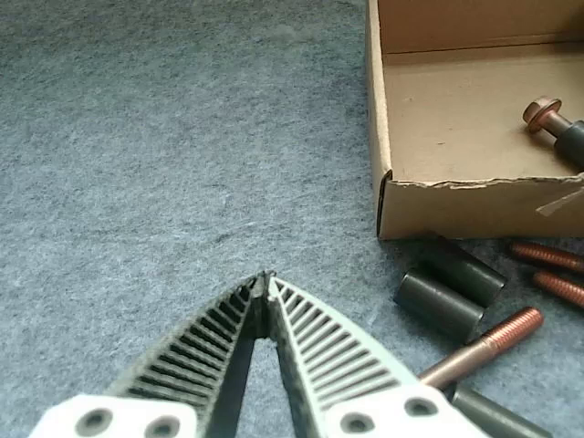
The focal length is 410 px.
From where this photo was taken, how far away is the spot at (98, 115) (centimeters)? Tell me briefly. 29.4 centimetres from the camera.
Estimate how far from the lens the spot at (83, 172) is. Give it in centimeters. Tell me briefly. The depth is 26.4 centimetres.
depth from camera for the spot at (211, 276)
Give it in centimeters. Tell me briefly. About 20.8 centimetres.
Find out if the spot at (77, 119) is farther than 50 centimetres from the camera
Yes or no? no
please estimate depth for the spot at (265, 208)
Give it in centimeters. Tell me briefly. I'd say 22.8 centimetres.
